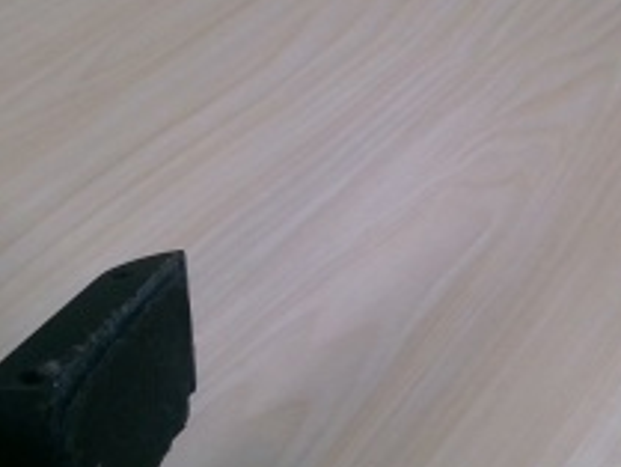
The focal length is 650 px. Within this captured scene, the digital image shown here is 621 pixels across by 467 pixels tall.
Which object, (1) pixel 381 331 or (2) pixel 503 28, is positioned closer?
(1) pixel 381 331

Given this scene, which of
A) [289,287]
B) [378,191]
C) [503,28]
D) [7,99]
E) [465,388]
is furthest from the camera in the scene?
[503,28]

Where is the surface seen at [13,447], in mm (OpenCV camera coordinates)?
(-28, 21, 65)

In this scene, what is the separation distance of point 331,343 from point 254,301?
3.6cm

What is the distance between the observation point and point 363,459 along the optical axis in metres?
0.232

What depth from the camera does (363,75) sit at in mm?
321

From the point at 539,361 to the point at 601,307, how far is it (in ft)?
0.128

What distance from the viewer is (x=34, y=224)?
0.921 feet

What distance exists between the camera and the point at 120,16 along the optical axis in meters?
0.340

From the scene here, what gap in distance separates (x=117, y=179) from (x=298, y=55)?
0.356 ft

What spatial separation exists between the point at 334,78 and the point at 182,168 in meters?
0.087

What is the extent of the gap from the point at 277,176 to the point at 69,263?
92 mm

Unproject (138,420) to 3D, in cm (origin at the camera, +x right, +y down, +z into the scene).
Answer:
(-2.0, 2.2, 7.9)

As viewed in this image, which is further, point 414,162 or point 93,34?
point 93,34

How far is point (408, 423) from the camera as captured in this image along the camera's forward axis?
0.238 metres

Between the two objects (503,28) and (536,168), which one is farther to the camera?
(503,28)

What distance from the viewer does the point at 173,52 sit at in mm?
328

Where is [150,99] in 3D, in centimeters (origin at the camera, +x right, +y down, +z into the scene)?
(-7.4, -6.3, 31.3)

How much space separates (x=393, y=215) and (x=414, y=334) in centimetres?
5.6

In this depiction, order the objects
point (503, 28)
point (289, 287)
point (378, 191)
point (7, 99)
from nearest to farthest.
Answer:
1. point (289, 287)
2. point (378, 191)
3. point (7, 99)
4. point (503, 28)

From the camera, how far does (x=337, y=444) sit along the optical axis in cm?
23.5

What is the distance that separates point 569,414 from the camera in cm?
23.8

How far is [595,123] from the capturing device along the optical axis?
30.9 centimetres
